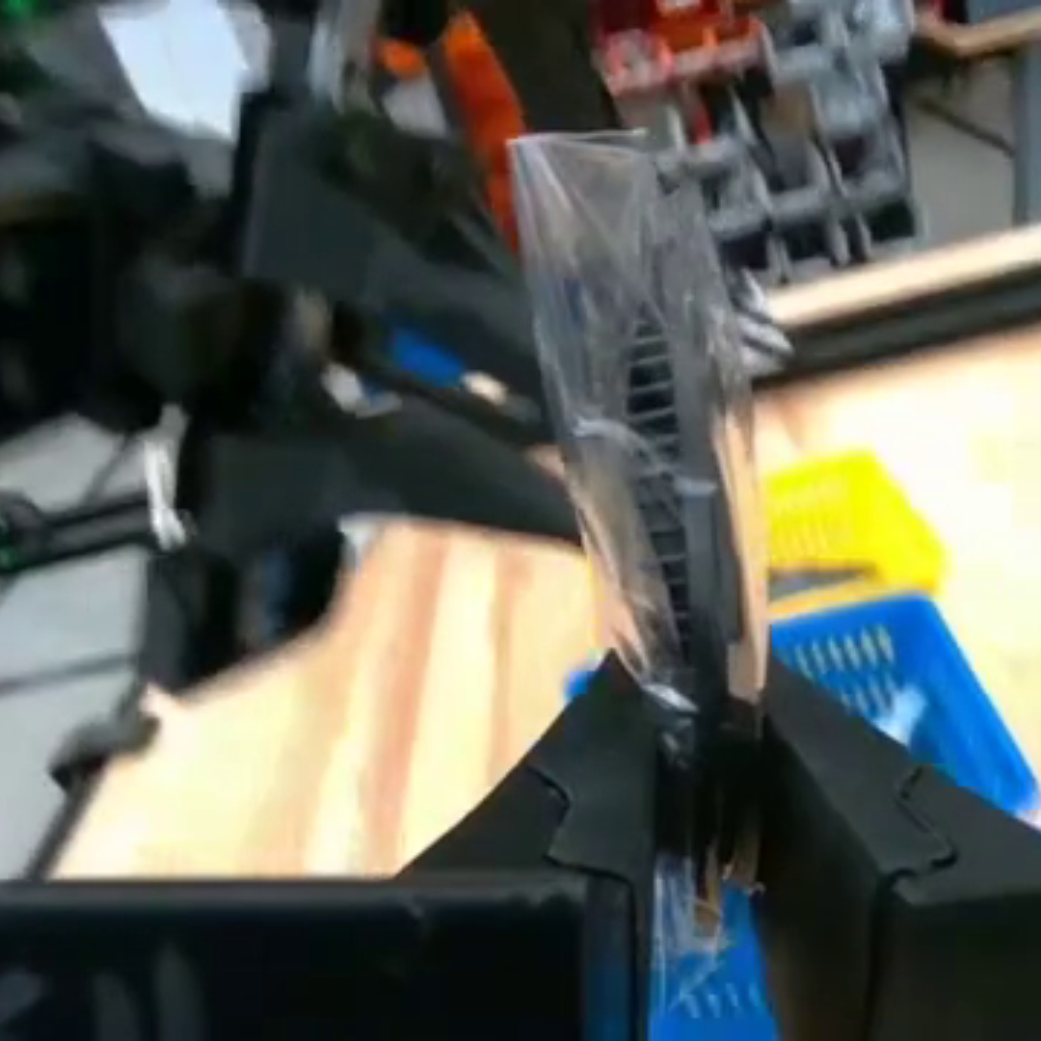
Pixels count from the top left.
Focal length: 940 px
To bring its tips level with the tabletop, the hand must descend 24 cm.
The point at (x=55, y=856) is 0 cm above the tabletop.
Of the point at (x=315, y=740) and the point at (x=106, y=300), the point at (x=315, y=740) is lower.
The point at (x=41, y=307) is 29 cm above the tabletop.
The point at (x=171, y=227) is 29 cm above the tabletop.
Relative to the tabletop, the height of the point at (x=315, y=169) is 29 cm.
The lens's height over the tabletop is 32 cm.
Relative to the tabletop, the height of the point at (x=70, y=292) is 29 cm.
